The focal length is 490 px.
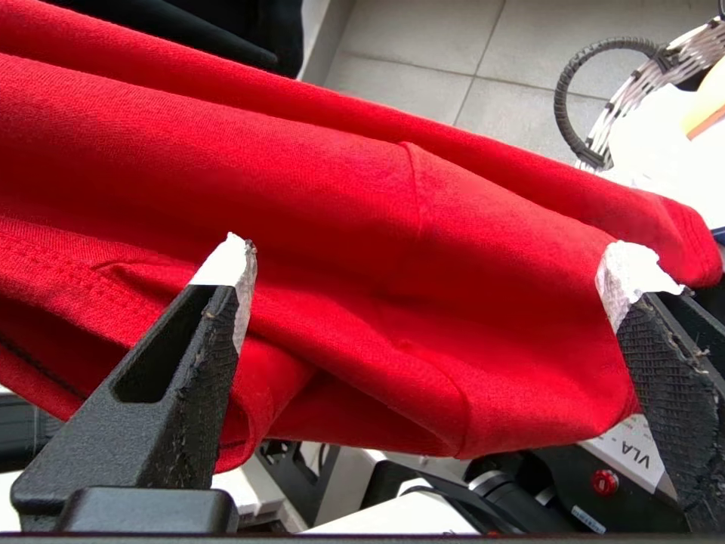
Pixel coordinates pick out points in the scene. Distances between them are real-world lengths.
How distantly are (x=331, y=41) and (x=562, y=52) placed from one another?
79.1 centimetres

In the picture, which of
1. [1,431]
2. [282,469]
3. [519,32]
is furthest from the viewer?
[519,32]

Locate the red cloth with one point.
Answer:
(357, 226)

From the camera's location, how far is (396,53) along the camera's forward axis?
52.46 inches

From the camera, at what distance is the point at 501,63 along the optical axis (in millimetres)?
1064

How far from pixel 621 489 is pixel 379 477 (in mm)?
283

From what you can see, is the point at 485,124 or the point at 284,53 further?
the point at 485,124

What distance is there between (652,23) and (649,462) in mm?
737

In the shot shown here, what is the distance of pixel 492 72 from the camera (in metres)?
1.079

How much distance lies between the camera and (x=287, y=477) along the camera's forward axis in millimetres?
627

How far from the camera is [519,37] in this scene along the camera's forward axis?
103.6cm

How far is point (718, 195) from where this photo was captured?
0.421m

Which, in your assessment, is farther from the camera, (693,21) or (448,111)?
(448,111)

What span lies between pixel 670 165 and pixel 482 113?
0.677m

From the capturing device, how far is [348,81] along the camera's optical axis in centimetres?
147.1

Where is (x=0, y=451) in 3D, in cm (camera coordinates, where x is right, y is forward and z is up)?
(-30.7, 43.0, -15.3)

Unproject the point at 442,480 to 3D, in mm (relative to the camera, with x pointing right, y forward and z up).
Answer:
(80, 487, -209)

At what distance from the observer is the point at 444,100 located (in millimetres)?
1182
